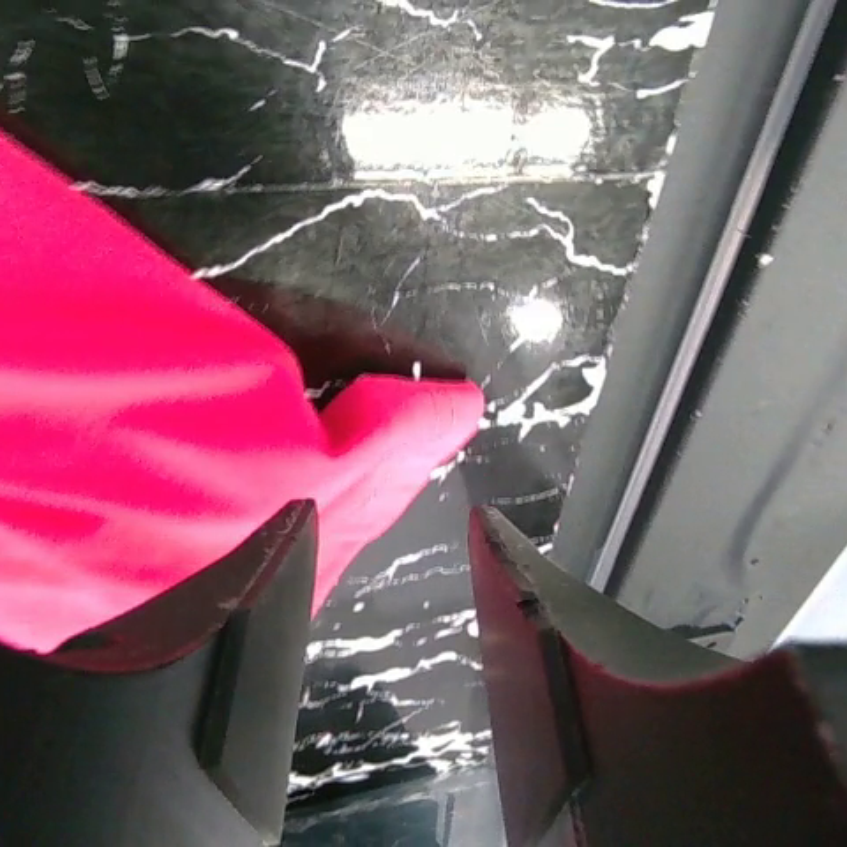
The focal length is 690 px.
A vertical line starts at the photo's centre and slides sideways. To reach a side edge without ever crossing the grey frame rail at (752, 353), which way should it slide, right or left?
left
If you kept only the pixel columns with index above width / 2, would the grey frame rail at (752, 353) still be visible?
yes
